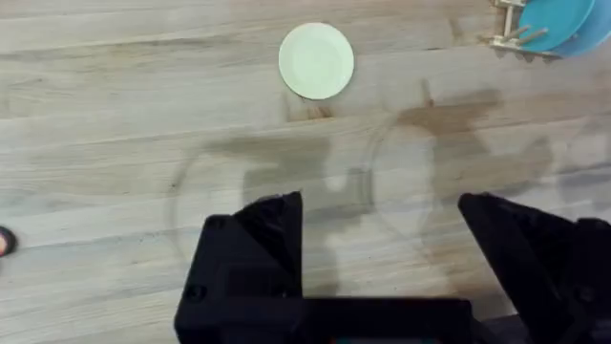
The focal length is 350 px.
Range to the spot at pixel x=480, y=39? 56.1 centimeters
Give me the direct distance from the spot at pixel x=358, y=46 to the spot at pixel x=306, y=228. 29.4 centimeters
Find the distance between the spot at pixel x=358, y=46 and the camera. 54.0 centimeters
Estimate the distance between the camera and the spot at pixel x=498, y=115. 56.8 centimeters
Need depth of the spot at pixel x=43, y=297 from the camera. 50.1 centimeters
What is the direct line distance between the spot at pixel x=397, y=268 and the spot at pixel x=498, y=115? 29.9 centimeters
